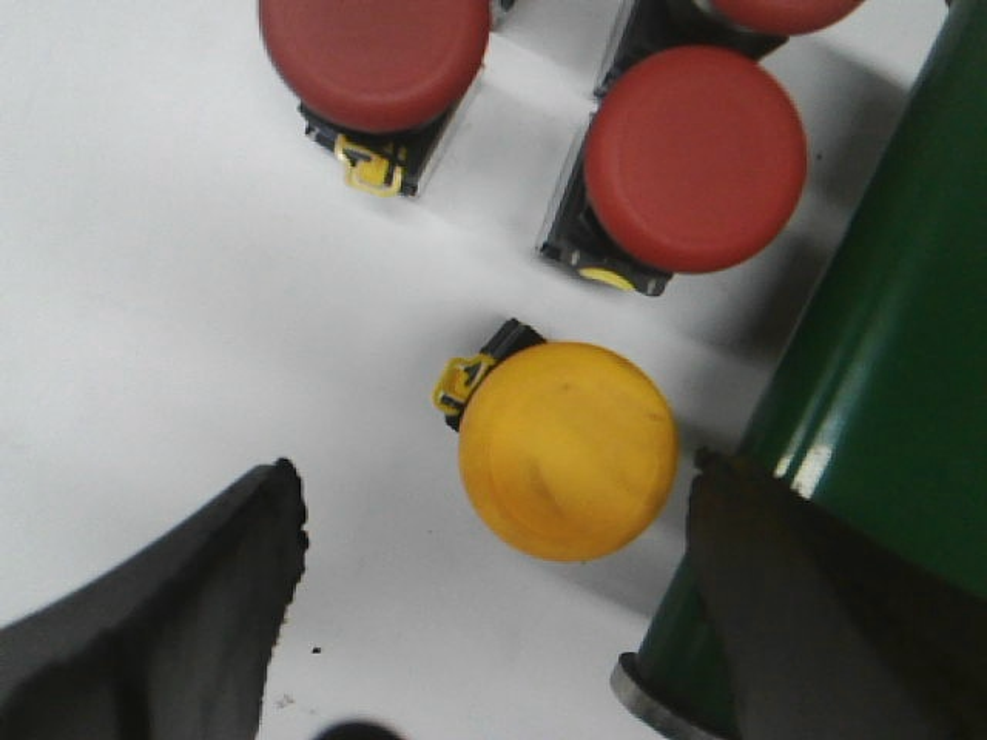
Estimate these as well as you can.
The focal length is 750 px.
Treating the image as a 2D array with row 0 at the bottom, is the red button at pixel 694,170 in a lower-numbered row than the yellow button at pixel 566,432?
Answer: no
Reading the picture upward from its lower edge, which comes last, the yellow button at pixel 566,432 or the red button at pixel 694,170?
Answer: the red button
